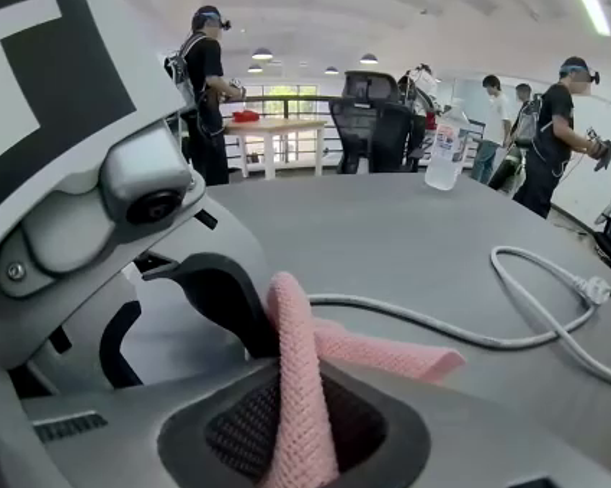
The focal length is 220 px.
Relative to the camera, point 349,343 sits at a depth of 11.7 cm.
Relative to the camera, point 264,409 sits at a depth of 7.0 cm.
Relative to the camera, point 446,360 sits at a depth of 10.9 cm.
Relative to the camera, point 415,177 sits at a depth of 51.8 cm.
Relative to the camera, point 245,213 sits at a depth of 32.3 cm.
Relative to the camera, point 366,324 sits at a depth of 16.8 cm.
